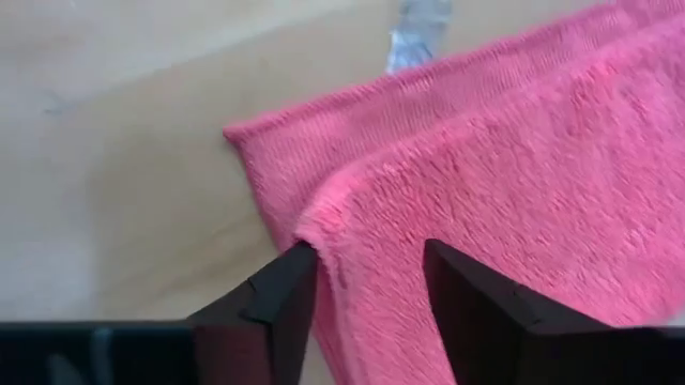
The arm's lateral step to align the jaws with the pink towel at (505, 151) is 5 cm to the right.
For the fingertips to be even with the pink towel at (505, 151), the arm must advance 4 cm.
